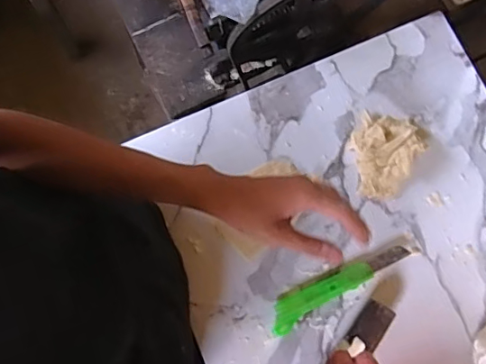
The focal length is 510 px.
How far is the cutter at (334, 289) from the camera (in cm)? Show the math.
Opposite edges: (271, 330), (410, 242)
Actual size parallel to the image plane ≈ 20.6 cm
Size in pixels = √((410 - 271)² + (330 - 242)²) = 165 px
Depth = focal length × actual size / size in pixels = 510 × 20.6 / 165 = 63.7 cm
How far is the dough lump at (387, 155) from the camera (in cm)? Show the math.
Opposite edges: (385, 114), (385, 200)
Actual size parallel to the image plane ≈ 11.1 cm
Size in pixels = 200 - 114 = 86 px
Depth = focal length × actual size / size in pixels = 510 × 11.1 / 86 = 65.8 cm
